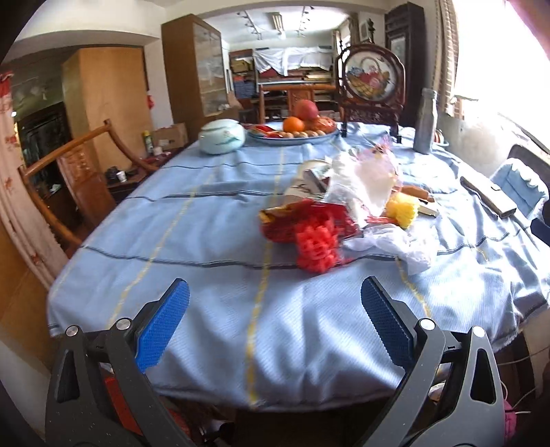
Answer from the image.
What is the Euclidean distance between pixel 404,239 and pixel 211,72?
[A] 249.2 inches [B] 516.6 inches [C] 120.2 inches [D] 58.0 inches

[C] 120.2 inches

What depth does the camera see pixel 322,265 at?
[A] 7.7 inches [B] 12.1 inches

[A] 7.7 inches

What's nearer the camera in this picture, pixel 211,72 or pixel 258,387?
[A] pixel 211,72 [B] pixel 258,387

[B] pixel 258,387

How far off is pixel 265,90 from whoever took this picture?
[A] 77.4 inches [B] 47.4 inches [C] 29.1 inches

[B] 47.4 inches

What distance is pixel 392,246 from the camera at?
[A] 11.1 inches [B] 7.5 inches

[B] 7.5 inches

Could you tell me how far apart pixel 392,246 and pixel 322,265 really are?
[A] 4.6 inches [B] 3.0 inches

[B] 3.0 inches

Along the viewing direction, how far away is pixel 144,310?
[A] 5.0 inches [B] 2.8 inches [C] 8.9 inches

[B] 2.8 inches

